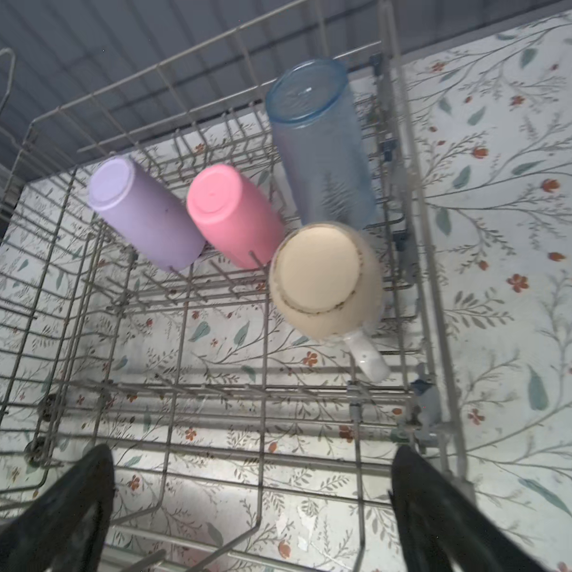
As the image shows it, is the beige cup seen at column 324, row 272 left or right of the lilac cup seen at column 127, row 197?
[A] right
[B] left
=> A
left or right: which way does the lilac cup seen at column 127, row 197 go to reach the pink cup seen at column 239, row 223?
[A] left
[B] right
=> B
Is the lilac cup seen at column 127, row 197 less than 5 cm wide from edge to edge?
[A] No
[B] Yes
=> A
